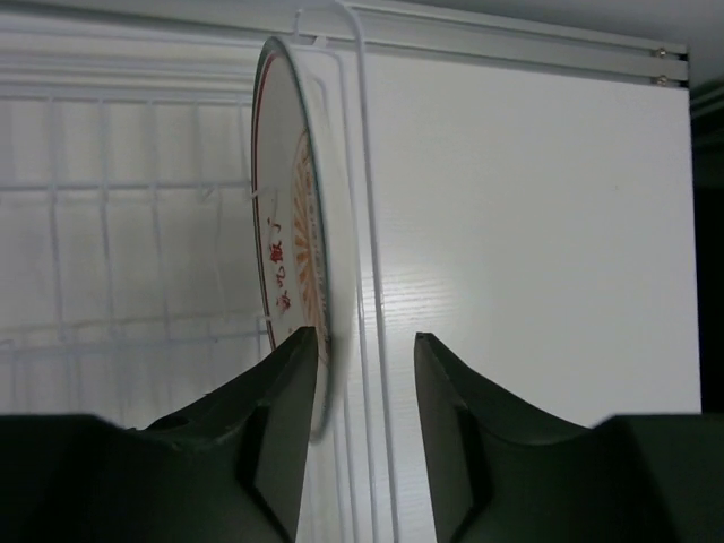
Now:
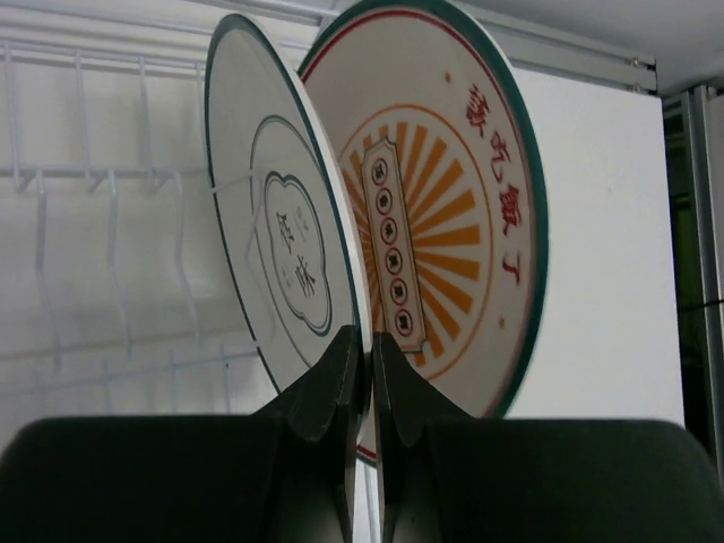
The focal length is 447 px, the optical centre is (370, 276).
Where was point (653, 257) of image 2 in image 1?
[670, 255]
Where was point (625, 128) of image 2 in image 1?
[642, 123]
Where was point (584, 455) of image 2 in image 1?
on the gripper
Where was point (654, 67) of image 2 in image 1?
[686, 56]
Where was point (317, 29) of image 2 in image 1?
[314, 47]
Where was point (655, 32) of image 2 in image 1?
[686, 20]
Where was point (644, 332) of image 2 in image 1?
[654, 331]
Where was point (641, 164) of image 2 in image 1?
[661, 160]
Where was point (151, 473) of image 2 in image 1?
on the gripper
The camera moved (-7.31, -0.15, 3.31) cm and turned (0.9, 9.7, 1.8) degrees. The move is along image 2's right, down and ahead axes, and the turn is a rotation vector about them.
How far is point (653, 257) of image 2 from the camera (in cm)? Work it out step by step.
Match in image 1: (670, 255)
Lens distortion: small
Corrected for the turn = (670, 255) rotated by (-0.9, -9.7, -1.8) degrees = (570, 256)
Shift in x = 570 − 653 = -83 px
Pixels from centre = 570 − 370 = 200 px
Depth = (focal length × move right − pixels from centre × move ahead) / shift = (447 × (-7.31) − 200 × 3.31) / (-83) = (-3267.57 − 662) / (-83) = -3929.57 / (-83) = 47.3 cm
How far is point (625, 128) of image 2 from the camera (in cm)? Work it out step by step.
Match in image 1: (642, 123)
Lens distortion: small
Corrected for the turn = (642, 123) rotated by (-0.9, -9.7, -1.8) degrees = (542, 136)
Shift in x = 542 − 625 = -83 px
Pixels from centre = 542 − 370 = 172 px
Depth = (focal length × move right − pixels from centre × move ahead) / shift = (447 × (-7.31) − 172 × 3.31) / (-83) = (-3267.57 − 569.32) / (-83) = -3836.89 / (-83) = 46.2 cm
